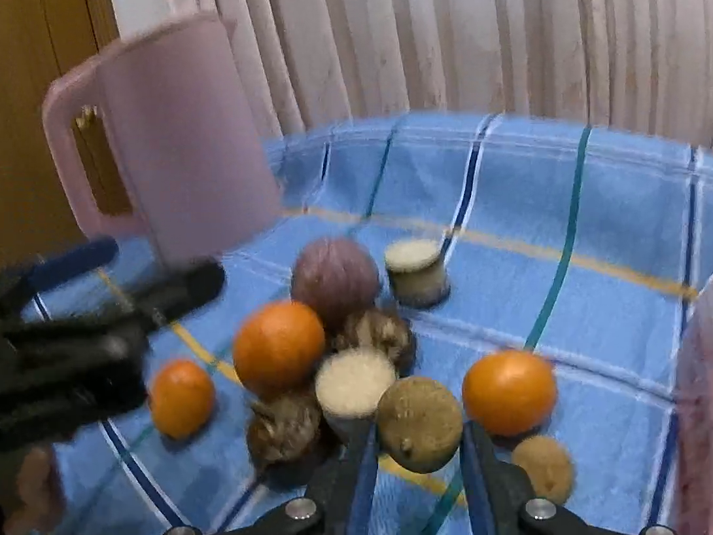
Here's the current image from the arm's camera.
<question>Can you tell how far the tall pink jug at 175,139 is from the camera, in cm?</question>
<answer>~25.1 centimetres.</answer>
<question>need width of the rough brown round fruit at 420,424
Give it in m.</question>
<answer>~0.026 metres.</answer>
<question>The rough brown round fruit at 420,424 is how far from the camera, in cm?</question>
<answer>~11.0 centimetres.</answer>
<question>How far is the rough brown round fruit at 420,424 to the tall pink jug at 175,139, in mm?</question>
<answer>~295 millimetres.</answer>
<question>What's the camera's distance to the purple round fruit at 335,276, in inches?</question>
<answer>~7.5 inches.</answer>
